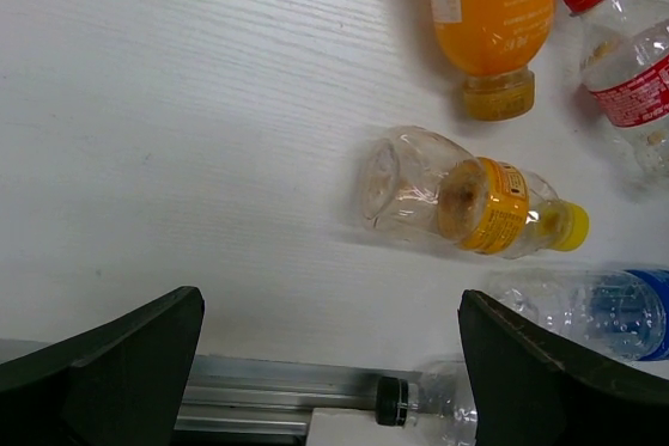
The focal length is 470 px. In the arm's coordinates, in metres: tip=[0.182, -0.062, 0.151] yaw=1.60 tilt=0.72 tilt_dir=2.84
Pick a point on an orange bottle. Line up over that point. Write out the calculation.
Orange bottle: pixel (493, 2)
Going straight down, the gripper lands at: (274, 225)
Gap right in the picture ≈ 0.101 m
Gap up in the picture ≈ 0.116 m
Picture right, in the arm's axes = (cos(yaw), sin(yaw)) = (cos(1.60), sin(1.60)) = (-0.029, 1.000)
Picture up, in the arm's axes = (-sin(yaw), cos(yaw)) = (-1.000, -0.029)
Move = gap right × picture right + gap up × picture up = 0.101 × (-0.029, 1.000) + 0.116 × (-1.000, -0.029) = (-0.119, 0.098) m
New position = tip + move = (0.182, -0.062) + (-0.119, 0.098) = (0.063, 0.036) m
Length of the move = √((-0.119)² + 0.098²) = 0.154 m
Lined up to begin with (within 0.02 m)? 0.154 ≥ 0.02, so no
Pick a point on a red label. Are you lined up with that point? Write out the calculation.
Red label: pixel (661, 89)
Going straight down, the gripper lands at: (274, 225)
Gap right in the picture ≈ 0.214 m
Gap up in the picture ≈ 0.080 m
Picture right, in the arm's axes = (cos(yaw), sin(yaw)) = (cos(1.60), sin(1.60)) = (-0.029, 1.000)
Picture up, in the arm's axes = (-sin(yaw), cos(yaw)) = (-1.000, -0.029)
Move = gap right × picture right + gap up × picture up = 0.214 × (-0.029, 1.000) + 0.080 × (-1.000, -0.029) = (-0.086, 0.212) m
New position = tip + move = (0.182, -0.062) + (-0.086, 0.212) = (0.096, 0.150) m
Length of the move = √((-0.086)² + 0.212²) = 0.229 m
Lined up (within 0.02 m)? 0.229 ≥ 0.02, so no
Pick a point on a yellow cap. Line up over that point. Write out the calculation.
Yellow cap: pixel (573, 238)
Going straight down, the gripper lands at: (274, 225)
Gap right in the picture ≈ 0.180 m
Gap up in the picture ≈ -0.009 m
Picture right, in the arm's axes = (cos(yaw), sin(yaw)) = (cos(1.60), sin(1.60)) = (-0.029, 1.000)
Picture up, in the arm's axes = (-sin(yaw), cos(yaw)) = (-1.000, -0.029)
Move = gap right × picture right + gap up × picture up = 0.180 × (-0.029, 1.000) + (-0.009) × (-1.000, -0.029) = (0.004, 0.180) m
New position = tip + move = (0.182, -0.062) + (0.004, 0.180) = (0.186, 0.118) m
Length of the move = √(0.004² + 0.180²) = 0.180 m
Lined up to begin with (within 0.02 m)? 0.180 ≥ 0.02, so no
